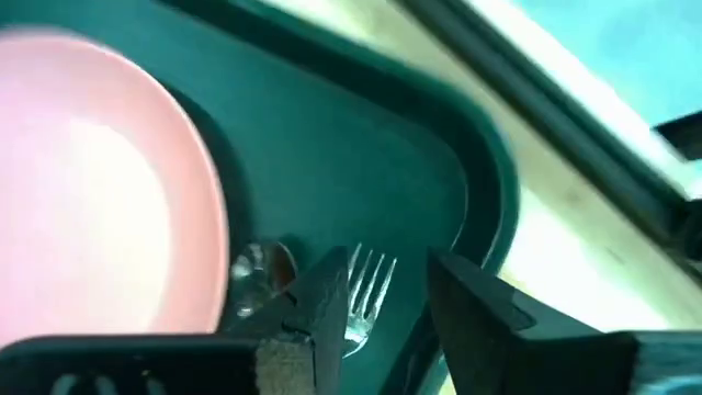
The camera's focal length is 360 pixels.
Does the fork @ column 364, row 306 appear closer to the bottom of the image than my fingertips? yes
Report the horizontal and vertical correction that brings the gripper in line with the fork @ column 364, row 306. left 7 mm; down 64 mm
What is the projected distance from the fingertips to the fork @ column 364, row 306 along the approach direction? 59 mm
